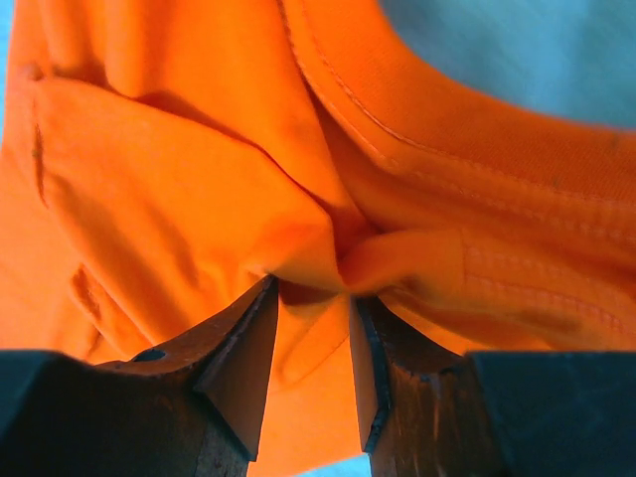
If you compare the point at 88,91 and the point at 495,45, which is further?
the point at 88,91

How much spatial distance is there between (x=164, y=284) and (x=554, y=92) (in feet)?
0.523

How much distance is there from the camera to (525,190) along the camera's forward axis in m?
0.103

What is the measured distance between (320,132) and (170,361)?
3.11 inches

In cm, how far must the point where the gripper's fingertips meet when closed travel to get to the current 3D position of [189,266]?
5.4

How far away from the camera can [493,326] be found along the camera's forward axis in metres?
0.121

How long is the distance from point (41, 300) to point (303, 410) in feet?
0.505

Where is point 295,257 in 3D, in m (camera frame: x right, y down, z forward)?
(-0.010, 0.007, 0.130)

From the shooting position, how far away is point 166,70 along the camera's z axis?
135 mm

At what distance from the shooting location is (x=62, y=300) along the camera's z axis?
0.204 m

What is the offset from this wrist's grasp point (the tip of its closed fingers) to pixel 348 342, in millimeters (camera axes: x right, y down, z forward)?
(14, 22, 2)

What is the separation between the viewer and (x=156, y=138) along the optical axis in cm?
14.3

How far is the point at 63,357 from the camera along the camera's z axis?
0.120 feet

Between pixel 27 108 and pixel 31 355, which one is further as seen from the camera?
pixel 27 108

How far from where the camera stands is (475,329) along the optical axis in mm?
124

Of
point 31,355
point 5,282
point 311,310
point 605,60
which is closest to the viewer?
point 31,355

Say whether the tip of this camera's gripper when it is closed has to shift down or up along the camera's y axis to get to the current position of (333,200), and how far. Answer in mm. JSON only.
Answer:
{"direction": "up", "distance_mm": 30}

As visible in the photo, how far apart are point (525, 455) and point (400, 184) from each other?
0.095 meters

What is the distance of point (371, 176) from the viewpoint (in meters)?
0.121

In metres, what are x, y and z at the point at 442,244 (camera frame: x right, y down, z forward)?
(0.034, 0.002, 0.113)

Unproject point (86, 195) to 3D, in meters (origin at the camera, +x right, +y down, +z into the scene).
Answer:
(-0.103, -0.018, 0.168)

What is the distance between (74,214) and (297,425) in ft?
0.459

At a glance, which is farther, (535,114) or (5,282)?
(5,282)

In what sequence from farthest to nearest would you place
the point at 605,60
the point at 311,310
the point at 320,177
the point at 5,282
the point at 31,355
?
the point at 5,282
the point at 311,310
the point at 320,177
the point at 605,60
the point at 31,355

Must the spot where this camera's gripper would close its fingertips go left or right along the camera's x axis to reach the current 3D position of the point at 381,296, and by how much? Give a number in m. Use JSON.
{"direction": "right", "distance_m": 0.023}

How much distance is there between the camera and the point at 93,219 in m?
0.170

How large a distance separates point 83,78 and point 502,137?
0.499 feet
